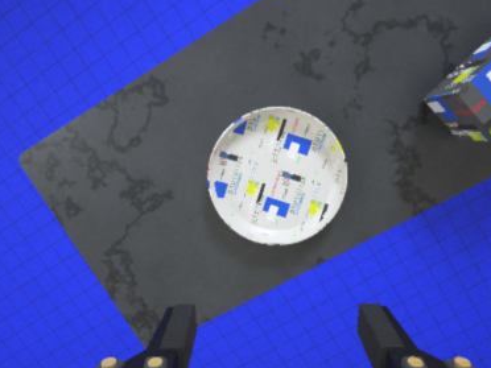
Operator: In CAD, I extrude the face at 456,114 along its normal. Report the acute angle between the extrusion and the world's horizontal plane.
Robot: 0°
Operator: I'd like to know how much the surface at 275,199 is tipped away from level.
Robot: 0°
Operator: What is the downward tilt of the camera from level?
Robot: 81°
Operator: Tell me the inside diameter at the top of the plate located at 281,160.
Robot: 13 cm
